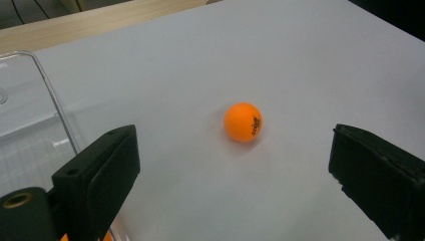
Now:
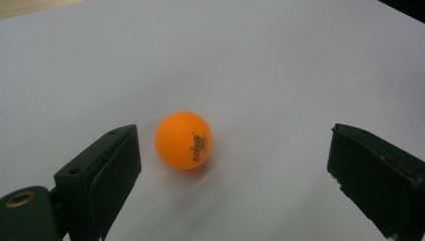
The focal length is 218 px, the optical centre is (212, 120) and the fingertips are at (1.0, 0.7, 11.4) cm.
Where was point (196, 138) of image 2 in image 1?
[255, 118]
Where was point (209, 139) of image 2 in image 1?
[261, 121]
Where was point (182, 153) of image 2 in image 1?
[245, 128]
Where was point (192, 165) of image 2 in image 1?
[250, 137]
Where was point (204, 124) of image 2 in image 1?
[258, 110]
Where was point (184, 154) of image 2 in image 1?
[247, 129]
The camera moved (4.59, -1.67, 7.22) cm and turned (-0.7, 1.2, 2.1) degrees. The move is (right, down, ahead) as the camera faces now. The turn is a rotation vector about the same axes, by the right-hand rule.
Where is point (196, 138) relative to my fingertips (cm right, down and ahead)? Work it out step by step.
Same point in image 1: (255, 118)
Lens distortion: small
Corrected for the turn = (255, 118) rotated by (0.7, -1.2, -2.1) degrees = (250, 114)
Shift in x = 250 - 196 = 54 px
Pixels from centre = 250 - 212 = 38 px
Depth = (focal length * move right - pixels from centre * move ahead) / shift = (218 * 4.59 - 38 * 7.22) / 54 = (1000.62 - 274.36) / 54 = 726.26 / 54 = 13.4 cm
Right of the camera = (x - centre x) * depth / focal length = (196 - 212) * 13.4 / 218 = -1.0 cm
Down from the camera = (y - centre y) * depth / focal length = (138 - 120) * 13.4 / 218 = 1.1 cm
From the fingertips = (right, down, depth) - fingertips = (-1.0, 1.1, 13.4) - (1.0, 0.7, 11.4) = (-2.0, 0.4, 2.0) cm
Between the fingers? no
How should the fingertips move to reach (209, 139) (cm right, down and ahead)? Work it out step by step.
Same point in image 1: (261, 121)
Lens distortion: small
Corrected for the turn = (261, 121) rotated by (0.7, -1.2, -2.1) degrees = (256, 117)
Shift in x = 256 - 209 = 47 px
Pixels from centre = 256 - 212 = 44 px
Depth = (focal length * move right - pixels from centre * move ahead) / shift = (218 * 4.59 - 44 * 7.22) / 47 = (1000.62 - 317.68) / 47 = 682.94 / 47 = 14.5 cm
Right of the camera = (x - centre x) * depth / focal length = (209 - 212) * 14.5 / 218 = -0.2 cm
Down from the camera = (y - centre y) * depth / focal length = (139 - 120) * 14.5 / 218 = 1.3 cm
From the fingertips = (right, down, depth) - fingertips = (-0.2, 1.3, 14.5) - (1.0, 0.7, 11.4) = (-1.2, 0.6, 3.1) cm
Between the fingers? no
